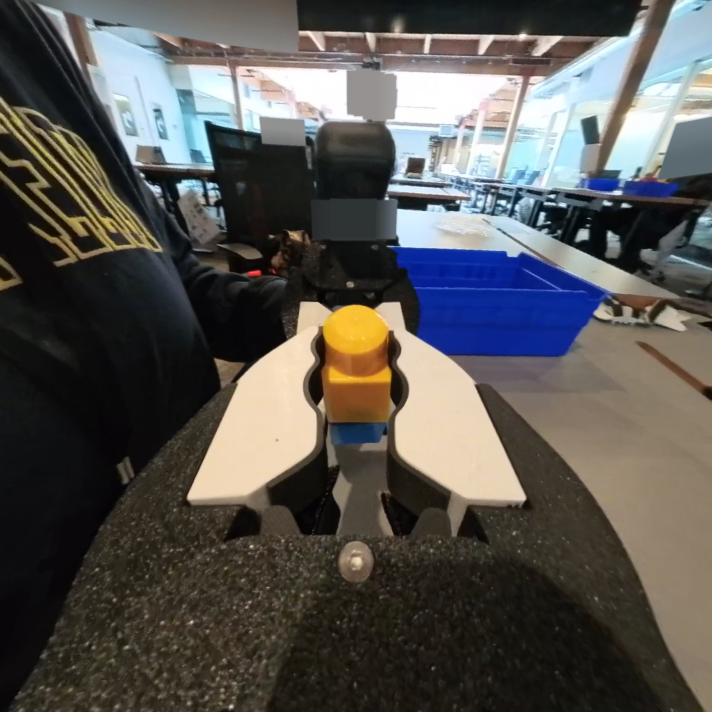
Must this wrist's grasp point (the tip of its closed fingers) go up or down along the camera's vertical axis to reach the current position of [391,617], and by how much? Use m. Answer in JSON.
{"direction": "down", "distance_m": 0.047}

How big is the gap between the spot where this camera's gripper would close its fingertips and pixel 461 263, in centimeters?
47.3

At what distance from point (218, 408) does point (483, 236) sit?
1.212m

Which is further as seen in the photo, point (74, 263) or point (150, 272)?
point (150, 272)

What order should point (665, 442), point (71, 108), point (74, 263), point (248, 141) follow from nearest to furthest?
point (74, 263) < point (71, 108) < point (665, 442) < point (248, 141)

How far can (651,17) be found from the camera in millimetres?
3320

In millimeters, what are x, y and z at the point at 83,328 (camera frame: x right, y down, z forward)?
(-145, -15, 158)

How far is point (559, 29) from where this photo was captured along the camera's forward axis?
12.027ft

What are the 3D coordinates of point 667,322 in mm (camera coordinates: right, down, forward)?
(568, -61, 545)

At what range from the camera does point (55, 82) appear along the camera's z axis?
0.638ft

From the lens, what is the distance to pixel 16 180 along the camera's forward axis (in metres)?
0.150

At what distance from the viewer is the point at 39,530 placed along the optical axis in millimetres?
130

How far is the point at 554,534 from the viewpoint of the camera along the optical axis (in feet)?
0.182

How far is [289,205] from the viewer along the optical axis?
1.363 m

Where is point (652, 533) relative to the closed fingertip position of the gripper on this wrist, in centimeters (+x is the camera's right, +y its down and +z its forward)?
(22.4, 14.4, 8.2)

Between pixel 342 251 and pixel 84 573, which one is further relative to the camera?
pixel 342 251

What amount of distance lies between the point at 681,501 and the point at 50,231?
480mm

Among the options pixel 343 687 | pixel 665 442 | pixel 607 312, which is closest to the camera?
pixel 343 687

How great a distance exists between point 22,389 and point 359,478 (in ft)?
0.694

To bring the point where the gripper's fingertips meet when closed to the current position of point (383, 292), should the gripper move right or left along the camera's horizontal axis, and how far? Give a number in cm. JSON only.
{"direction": "right", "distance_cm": 2.1}

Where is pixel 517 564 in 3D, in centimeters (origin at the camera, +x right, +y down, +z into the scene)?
(2.6, 3.4, 4.8)

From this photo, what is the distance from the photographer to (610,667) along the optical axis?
0.126 ft

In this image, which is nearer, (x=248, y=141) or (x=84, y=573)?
(x=84, y=573)

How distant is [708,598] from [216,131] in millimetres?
1554

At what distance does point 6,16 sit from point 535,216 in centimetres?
527.8

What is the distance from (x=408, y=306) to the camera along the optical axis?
0.215 metres

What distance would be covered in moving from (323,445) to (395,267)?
18.2 cm
